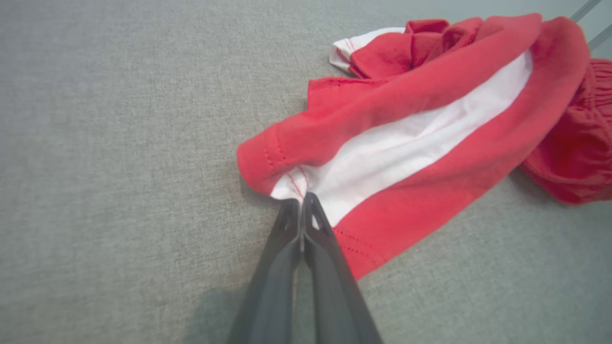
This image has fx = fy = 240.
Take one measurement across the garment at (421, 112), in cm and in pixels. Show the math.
Actual span ≈ 12.9 cm
Edges: (344, 41), (496, 182)
Span in pixels = √((496 − 344)² + (182 − 41)²) = 207 px
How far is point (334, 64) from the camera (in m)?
0.16
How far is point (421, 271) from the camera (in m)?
0.11
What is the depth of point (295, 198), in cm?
10.0
